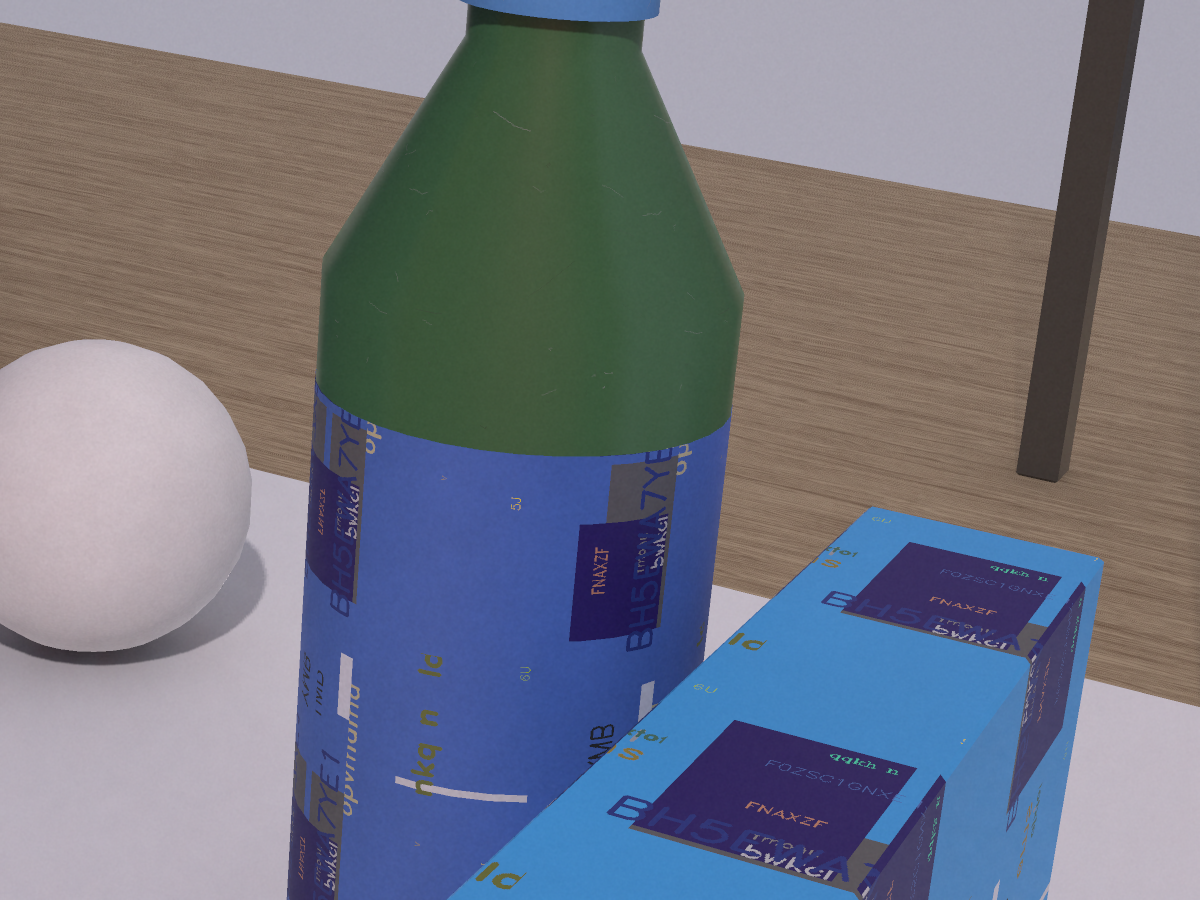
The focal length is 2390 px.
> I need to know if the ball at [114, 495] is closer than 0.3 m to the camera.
No
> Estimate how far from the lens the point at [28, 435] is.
Approximately 0.48 m
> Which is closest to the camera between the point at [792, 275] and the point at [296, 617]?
The point at [296, 617]
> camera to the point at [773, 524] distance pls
Approximately 2.97 m
